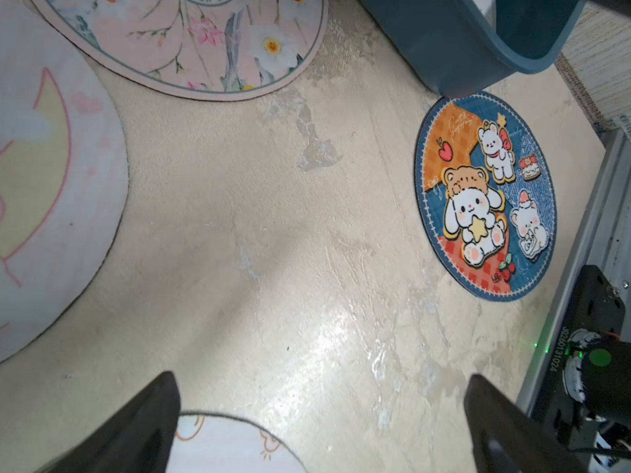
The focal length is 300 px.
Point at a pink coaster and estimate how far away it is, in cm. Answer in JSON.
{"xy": [211, 31], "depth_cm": 17.7}
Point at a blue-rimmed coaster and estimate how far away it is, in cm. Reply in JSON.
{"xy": [486, 200], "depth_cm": 26.0}
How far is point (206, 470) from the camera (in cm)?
14.6
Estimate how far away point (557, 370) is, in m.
0.258
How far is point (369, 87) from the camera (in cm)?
22.3
